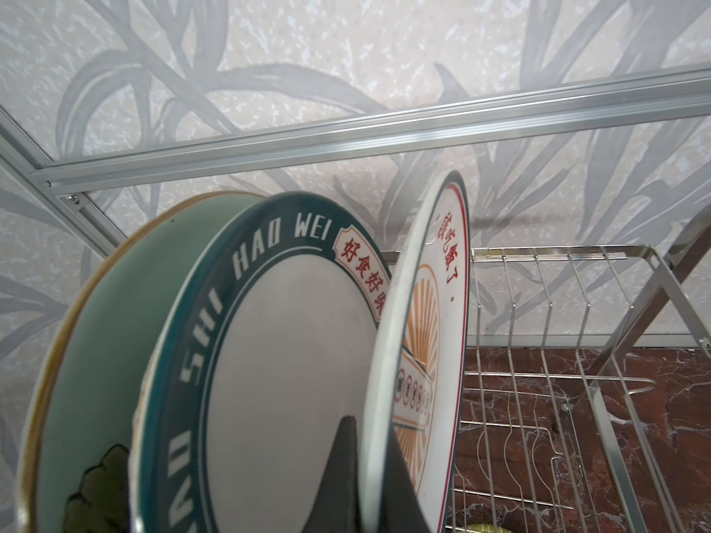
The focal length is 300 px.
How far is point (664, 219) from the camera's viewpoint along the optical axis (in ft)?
1.155

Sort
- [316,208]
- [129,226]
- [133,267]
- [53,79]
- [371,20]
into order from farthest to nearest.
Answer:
1. [129,226]
2. [53,79]
3. [371,20]
4. [316,208]
5. [133,267]

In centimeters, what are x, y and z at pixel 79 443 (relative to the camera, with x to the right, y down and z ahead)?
(-8.2, 4.9, 9.3)

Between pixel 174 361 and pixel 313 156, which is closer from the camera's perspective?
pixel 174 361

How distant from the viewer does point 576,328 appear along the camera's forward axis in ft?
1.662

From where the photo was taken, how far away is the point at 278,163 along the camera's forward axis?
353 mm

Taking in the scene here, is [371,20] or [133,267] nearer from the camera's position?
[133,267]

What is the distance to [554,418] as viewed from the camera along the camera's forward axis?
1.420 feet

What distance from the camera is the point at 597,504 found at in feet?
1.196

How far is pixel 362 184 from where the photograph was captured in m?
0.380

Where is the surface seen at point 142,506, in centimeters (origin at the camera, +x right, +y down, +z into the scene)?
(-5.0, 5.3, 7.3)

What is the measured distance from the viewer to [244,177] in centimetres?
39.6

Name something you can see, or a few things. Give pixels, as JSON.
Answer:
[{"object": "orange-sunburst plate", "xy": [435, 323]}]

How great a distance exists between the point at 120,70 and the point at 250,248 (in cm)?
34.8

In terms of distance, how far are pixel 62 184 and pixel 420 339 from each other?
0.508 m

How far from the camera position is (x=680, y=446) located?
0.379 metres

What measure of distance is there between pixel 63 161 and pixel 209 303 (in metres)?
0.474

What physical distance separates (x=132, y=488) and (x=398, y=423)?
91 millimetres
